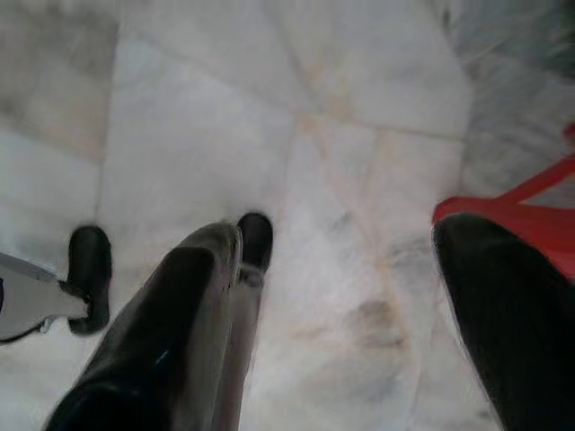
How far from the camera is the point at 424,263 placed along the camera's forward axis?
66.5 cm

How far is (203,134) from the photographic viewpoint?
62.6 cm

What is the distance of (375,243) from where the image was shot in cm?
65.8

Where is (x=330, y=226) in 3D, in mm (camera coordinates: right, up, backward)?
(77, -28, -651)

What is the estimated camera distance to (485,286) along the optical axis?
7.3 centimetres

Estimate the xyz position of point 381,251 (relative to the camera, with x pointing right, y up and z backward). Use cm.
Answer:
(17.1, -7.4, -65.9)

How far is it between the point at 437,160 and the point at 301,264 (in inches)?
12.04

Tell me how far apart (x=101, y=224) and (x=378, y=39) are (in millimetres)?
577

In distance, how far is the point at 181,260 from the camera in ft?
0.239

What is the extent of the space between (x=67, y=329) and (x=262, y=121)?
0.501 meters

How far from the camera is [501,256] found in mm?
73

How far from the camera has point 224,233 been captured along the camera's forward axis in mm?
89

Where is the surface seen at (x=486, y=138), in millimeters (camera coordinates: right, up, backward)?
(359, 129, -651)

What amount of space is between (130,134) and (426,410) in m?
0.744

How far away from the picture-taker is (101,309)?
61.9 cm

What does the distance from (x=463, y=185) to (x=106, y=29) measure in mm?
673

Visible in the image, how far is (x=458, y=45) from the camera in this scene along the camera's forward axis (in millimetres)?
637

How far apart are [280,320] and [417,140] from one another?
40.5cm
